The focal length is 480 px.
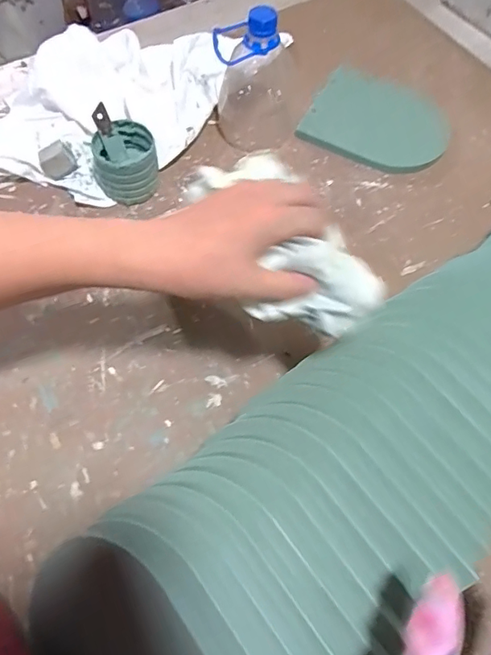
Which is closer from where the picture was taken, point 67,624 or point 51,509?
point 67,624

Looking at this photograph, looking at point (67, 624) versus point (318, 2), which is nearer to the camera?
point (67, 624)

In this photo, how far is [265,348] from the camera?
18.32 inches

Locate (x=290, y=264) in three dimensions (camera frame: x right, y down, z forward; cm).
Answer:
(3.0, -4.2, 31.8)

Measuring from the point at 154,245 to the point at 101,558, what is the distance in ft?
0.659

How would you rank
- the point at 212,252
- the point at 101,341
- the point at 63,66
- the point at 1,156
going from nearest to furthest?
the point at 212,252, the point at 101,341, the point at 1,156, the point at 63,66

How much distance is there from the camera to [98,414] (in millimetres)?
430

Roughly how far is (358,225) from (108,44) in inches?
15.05

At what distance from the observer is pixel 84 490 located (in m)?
0.400

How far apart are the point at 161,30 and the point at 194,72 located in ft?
0.510

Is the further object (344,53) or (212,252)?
(344,53)

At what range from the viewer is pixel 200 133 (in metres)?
0.579

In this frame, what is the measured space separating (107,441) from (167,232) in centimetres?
21.5

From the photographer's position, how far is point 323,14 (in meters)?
0.716

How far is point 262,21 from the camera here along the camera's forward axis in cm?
47.8

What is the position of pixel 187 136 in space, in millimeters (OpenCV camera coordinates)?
(-68, -225, 561)

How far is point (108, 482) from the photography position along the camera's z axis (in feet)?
1.324

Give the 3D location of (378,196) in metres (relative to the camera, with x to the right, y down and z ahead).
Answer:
(0.157, -0.155, 0.562)

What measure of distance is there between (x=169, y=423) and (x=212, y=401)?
4.4 centimetres

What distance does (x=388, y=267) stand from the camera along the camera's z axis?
0.516 meters

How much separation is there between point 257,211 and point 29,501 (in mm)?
303

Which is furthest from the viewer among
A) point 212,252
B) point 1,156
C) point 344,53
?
point 344,53

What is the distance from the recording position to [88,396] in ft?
1.441
